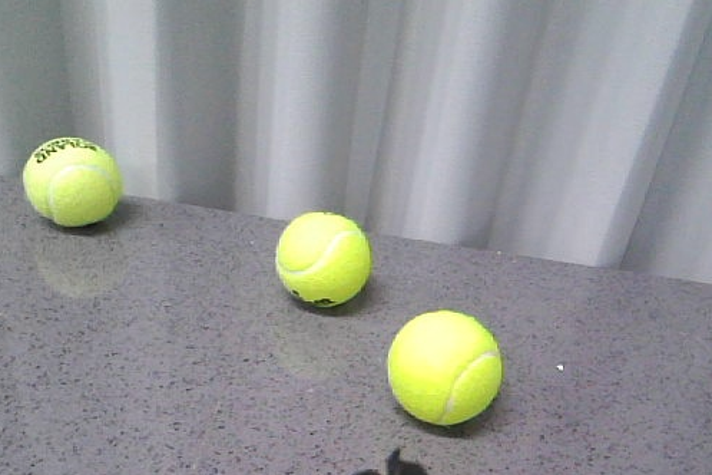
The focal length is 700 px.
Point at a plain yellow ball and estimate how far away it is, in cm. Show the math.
Location: (443, 356)
Opposite edges: (390, 382), (499, 351)
Size in the image = √((499 − 390)² + (382 − 351)²) = 113 px
True size ≈ 6.5 cm
Depth = focal length × true size / size in the image = 700 × 6.5 / 113 = 40.3 cm
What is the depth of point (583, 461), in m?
0.413
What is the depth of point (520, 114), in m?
0.596
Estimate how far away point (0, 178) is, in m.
0.608
